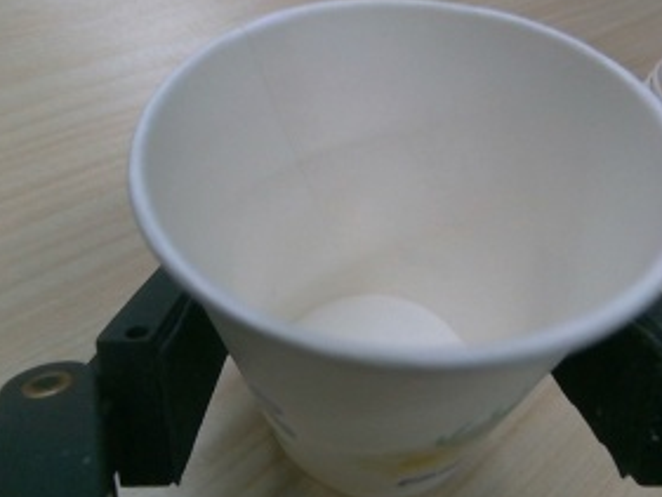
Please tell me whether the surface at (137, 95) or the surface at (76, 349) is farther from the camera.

The farther one is the surface at (137, 95).

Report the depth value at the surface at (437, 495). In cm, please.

Around 12.3 cm.

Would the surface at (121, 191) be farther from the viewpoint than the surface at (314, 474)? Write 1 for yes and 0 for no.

1

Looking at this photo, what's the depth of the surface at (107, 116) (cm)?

The surface at (107, 116) sits about 17.9 cm away.

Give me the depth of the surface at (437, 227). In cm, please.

The depth is 10.0 cm.

